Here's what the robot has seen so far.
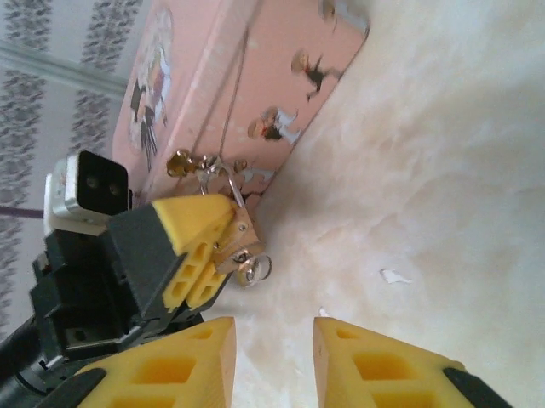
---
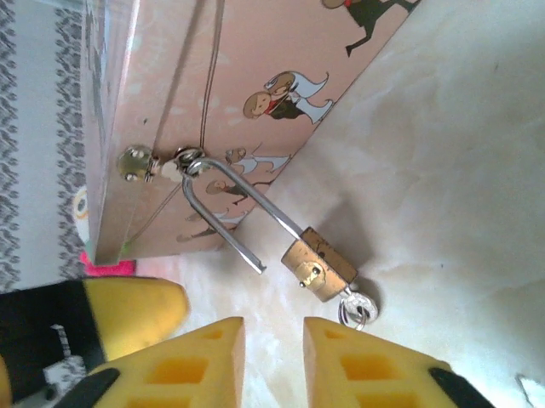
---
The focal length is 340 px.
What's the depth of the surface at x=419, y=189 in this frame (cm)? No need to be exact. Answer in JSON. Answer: {"result_cm": 11}
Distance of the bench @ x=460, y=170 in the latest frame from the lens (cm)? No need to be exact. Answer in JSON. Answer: {"result_cm": 10}
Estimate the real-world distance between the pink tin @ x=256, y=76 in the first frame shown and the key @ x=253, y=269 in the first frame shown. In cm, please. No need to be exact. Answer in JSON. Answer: {"result_cm": 10}
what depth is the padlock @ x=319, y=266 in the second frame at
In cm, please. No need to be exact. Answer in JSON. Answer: {"result_cm": 13}
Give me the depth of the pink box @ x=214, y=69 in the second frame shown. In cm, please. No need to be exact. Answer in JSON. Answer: {"result_cm": 11}
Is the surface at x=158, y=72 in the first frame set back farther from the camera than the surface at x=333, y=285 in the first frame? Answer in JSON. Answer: {"result": true}
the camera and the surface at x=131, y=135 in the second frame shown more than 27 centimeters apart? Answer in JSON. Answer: {"result": false}
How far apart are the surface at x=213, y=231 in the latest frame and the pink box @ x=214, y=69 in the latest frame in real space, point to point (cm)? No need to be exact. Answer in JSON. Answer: {"result_cm": 13}
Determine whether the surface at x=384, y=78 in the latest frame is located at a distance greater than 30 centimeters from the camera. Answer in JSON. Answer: {"result": false}
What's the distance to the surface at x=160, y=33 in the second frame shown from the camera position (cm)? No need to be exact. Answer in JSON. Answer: {"result_cm": 9}
